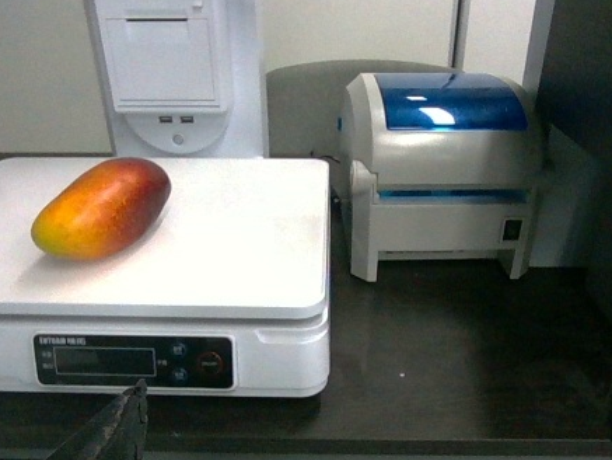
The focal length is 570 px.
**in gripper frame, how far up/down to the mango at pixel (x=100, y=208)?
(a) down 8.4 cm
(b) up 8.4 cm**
(a)

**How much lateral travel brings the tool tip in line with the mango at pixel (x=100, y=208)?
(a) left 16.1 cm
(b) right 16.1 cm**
(a)

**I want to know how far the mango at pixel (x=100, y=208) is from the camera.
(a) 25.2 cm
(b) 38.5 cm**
(b)

